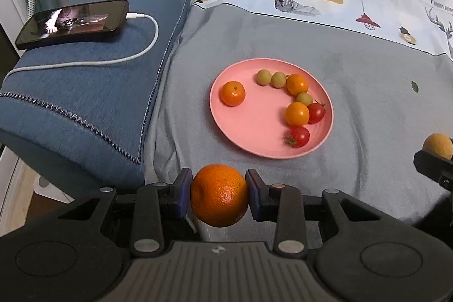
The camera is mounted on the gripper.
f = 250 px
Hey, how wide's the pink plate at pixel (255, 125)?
20.0 cm

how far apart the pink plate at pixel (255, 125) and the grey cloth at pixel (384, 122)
24.8 cm

